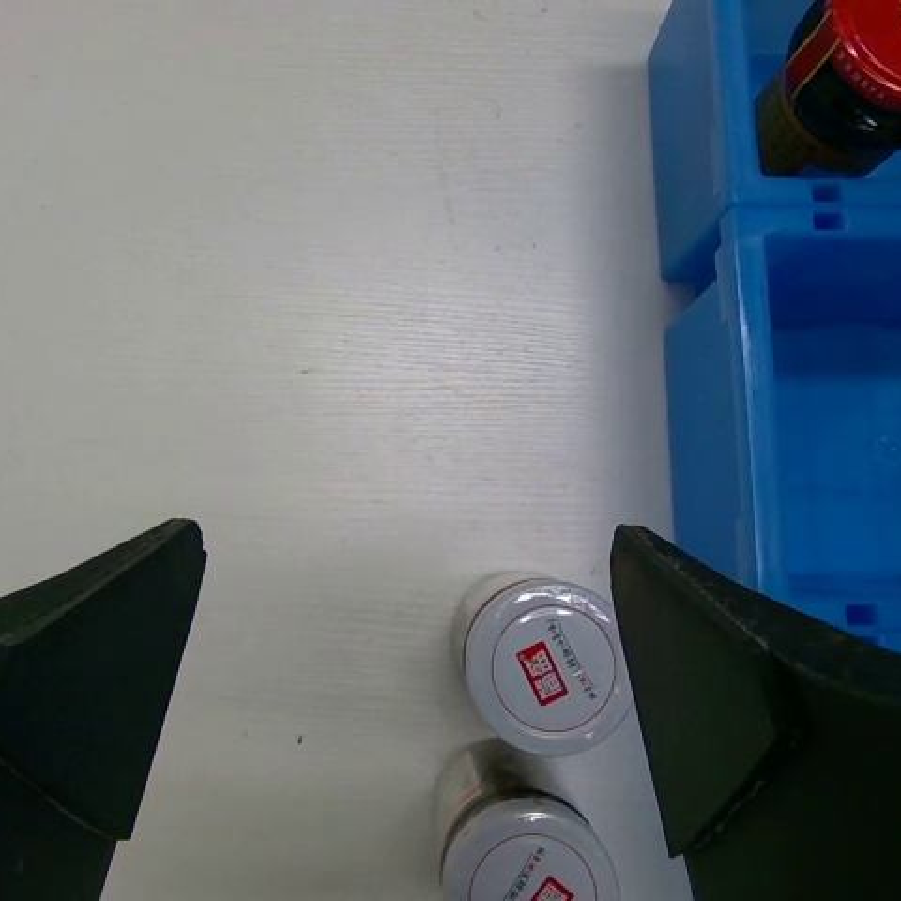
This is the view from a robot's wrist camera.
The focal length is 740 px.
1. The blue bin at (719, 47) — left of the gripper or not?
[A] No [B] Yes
[A]
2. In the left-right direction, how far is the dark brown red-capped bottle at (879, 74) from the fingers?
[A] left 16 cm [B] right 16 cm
[B]
